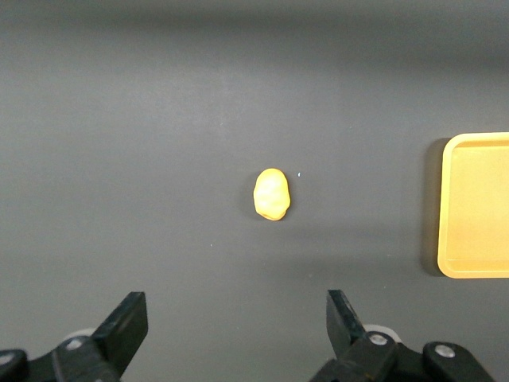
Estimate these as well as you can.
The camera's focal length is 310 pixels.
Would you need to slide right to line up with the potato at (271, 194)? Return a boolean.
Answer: true
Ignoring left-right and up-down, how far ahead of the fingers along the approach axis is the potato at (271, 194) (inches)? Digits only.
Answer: 14.8
